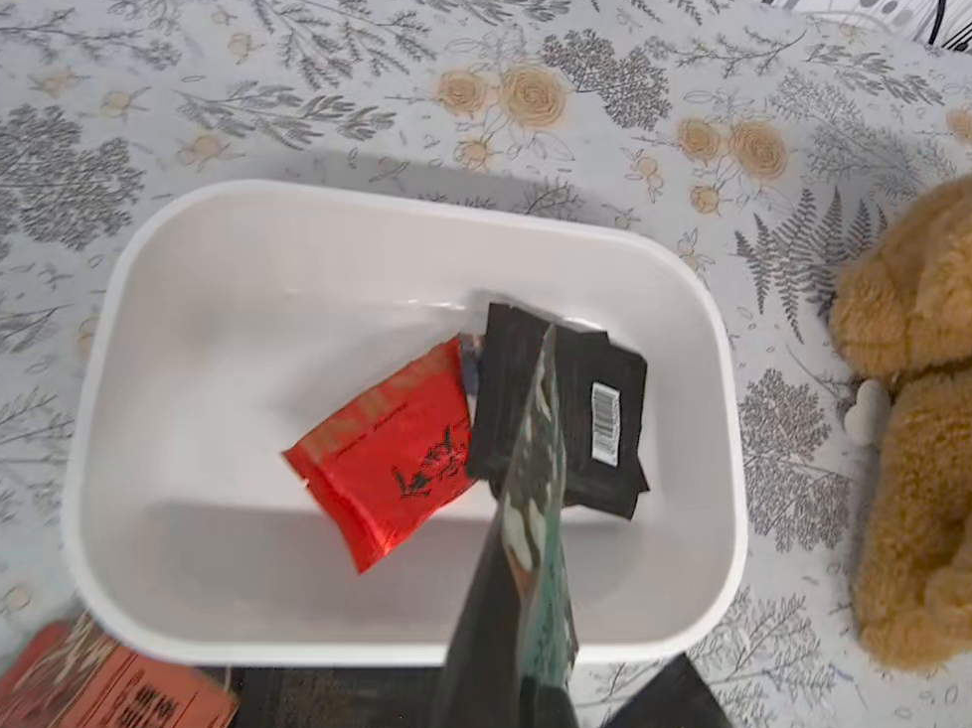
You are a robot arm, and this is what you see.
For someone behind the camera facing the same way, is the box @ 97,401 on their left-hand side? yes
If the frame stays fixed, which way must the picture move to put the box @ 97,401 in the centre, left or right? right
